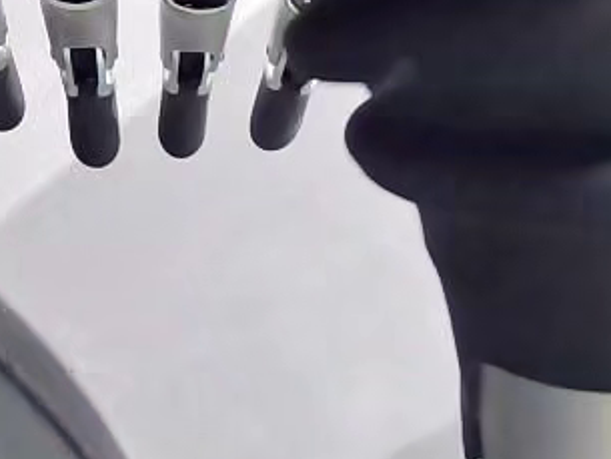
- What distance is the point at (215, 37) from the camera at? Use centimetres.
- From where the picture was taken, the point at (215, 37) is about 14.6 centimetres away.
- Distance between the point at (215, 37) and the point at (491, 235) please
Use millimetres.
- The straight-line distance between the point at (215, 37) and the point at (491, 235) is 107 millimetres.
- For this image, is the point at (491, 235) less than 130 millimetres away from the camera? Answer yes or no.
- yes
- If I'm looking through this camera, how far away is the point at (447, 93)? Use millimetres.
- The point at (447, 93) appears at a camera distance of 56 millimetres.
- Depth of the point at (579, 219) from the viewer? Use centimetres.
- Along the camera's viewing axis, the point at (579, 219) is 5.4 centimetres out.
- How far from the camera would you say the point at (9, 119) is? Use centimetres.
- The range from the camera to the point at (9, 119) is 13.7 centimetres.
